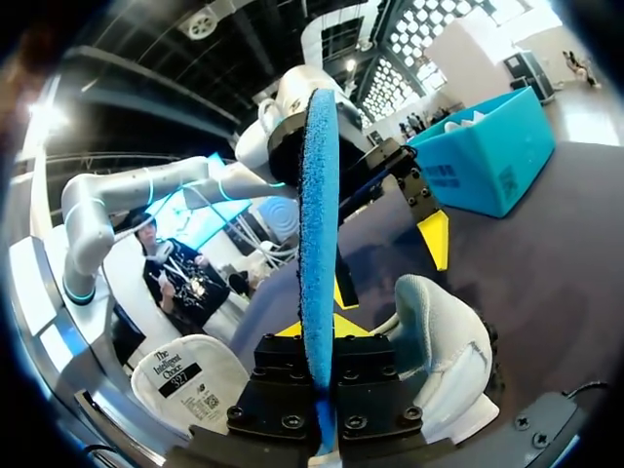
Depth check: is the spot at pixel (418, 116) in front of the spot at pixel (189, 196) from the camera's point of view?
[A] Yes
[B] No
B
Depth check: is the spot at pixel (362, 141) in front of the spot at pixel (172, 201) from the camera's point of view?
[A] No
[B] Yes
B
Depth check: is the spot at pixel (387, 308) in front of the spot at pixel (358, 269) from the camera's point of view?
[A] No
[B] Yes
B
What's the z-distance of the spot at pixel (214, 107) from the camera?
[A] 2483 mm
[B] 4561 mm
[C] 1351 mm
B
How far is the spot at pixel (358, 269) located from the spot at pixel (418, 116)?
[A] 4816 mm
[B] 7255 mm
B
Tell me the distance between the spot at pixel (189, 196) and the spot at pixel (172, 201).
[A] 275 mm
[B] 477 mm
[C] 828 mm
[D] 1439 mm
D
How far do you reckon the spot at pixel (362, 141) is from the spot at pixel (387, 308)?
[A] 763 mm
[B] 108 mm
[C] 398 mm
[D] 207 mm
D
